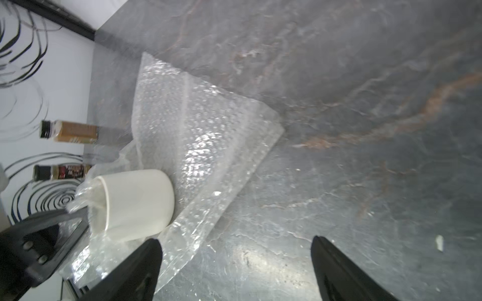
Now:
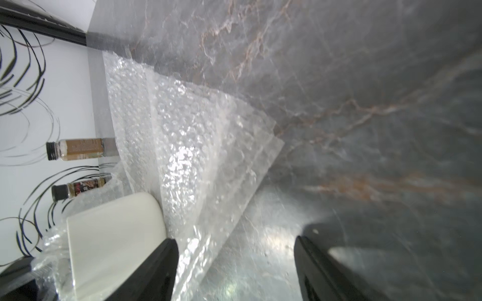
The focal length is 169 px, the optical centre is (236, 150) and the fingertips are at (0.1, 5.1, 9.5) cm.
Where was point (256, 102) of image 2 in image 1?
[268, 99]
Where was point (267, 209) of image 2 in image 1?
[269, 163]
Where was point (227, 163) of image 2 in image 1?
[243, 141]
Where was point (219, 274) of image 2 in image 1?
[225, 219]
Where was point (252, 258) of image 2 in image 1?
[255, 198]
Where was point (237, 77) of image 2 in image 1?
[256, 84]
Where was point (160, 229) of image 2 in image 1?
[170, 199]
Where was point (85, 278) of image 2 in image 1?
[115, 222]
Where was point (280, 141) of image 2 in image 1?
[282, 128]
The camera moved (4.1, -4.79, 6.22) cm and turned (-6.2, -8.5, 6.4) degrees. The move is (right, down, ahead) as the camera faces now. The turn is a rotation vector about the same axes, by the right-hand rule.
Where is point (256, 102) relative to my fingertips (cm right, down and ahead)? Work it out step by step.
Same point in image 1: (268, 99)
Lens distortion: small
Without the rotation = (268, 99) rotated by (6.2, 8.5, -6.4) degrees = (289, 71)
Parallax in x = 289 - 256 = 33 px
Pixels from centre = 289 - 236 = 53 px
Depth = (focal length * move right - pixels from centre * move ahead) / parallax = (169 * 4.1 - 53 * 6.22) / 33 = (692.9 - 329.66) / 33 = 363.24 / 33 = 11.0 cm
Right of the camera ≈ 1.3 cm
Down from the camera ≈ -2.9 cm
Offset = (right, down, depth) - fingertips = (1.3, -2.9, 11.0) - (0.1, 5.1, 9.5) = (1.2, -8.0, 1.5) cm
Would closing now pinch that exact spot? no
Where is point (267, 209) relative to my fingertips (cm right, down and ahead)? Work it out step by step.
Same point in image 1: (269, 163)
Lens distortion: small
Without the rotation = (269, 163) rotated by (6.2, 8.5, -6.4) degrees = (296, 139)
Parallax in y = 139 - 209 = -70 px
Pixels from centre = 139 - 150 = -11 px
Depth = (focal length * move down - pixels from centre * move ahead) / parallax = (169 * (-4.79) - (-11) * 6.22) / (-70) = (-809.51 - (-68.42)) / (-70) = -741.09 / (-70) = 10.6 cm
Right of the camera ≈ 2.0 cm
Down from the camera ≈ 3.5 cm
Offset = (right, down, depth) - fingertips = (2.0, 3.5, 10.6) - (0.1, 5.1, 9.5) = (1.9, -1.6, 1.1) cm
Would closing now pinch that exact spot? no
